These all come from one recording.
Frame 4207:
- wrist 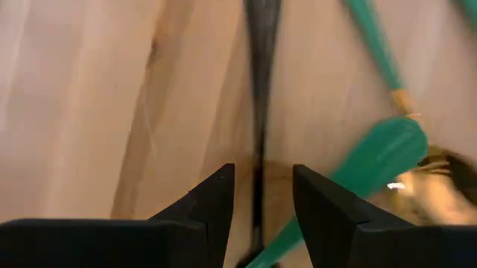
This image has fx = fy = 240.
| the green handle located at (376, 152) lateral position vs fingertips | Right by 4.7cm. |
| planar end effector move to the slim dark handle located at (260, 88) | Left by 0.1cm, up by 3.8cm. |
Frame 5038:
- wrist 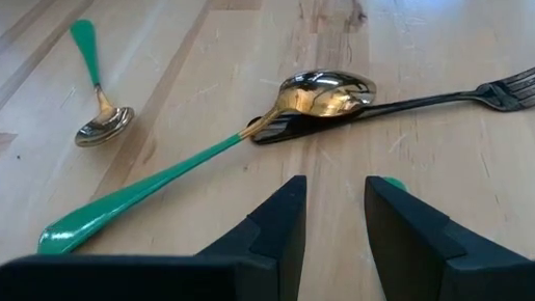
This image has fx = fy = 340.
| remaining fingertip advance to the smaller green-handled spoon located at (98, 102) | 12.2cm. |
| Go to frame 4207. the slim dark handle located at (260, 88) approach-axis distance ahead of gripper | 1.6cm. |
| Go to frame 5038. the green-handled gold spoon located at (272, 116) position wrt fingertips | Left by 2.4cm, up by 0.1cm, forward by 8.5cm. |
